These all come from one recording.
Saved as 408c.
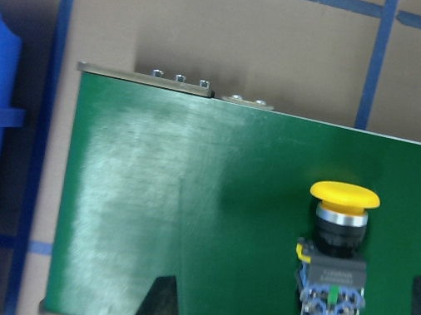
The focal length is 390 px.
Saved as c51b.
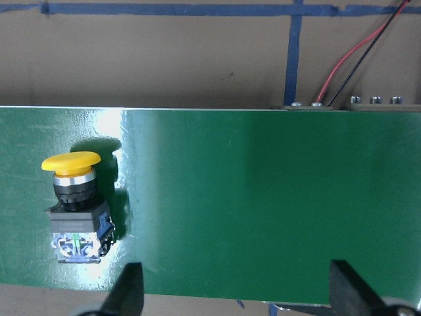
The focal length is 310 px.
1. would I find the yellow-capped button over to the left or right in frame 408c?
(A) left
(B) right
B
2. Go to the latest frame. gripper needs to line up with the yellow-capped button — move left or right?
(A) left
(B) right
A
